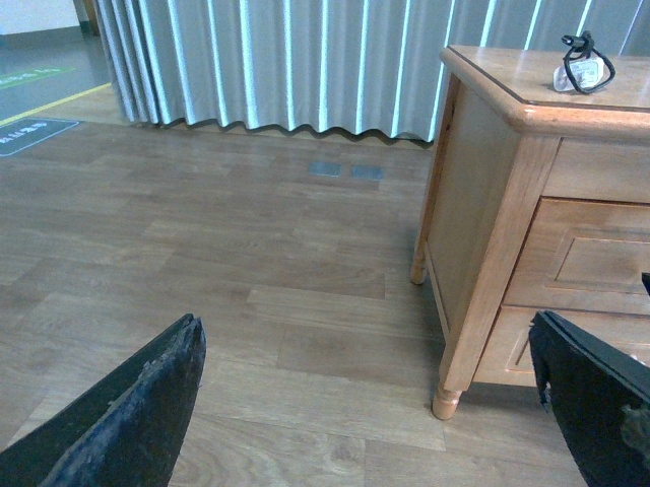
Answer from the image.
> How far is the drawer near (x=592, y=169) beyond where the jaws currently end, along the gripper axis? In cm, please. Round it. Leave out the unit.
31
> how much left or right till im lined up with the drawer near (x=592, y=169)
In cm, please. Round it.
right by 26
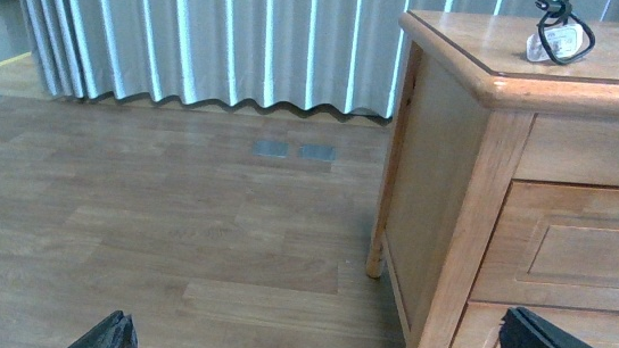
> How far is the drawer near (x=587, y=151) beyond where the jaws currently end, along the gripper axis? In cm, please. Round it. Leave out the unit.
31
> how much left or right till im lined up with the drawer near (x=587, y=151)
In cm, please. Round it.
right by 27
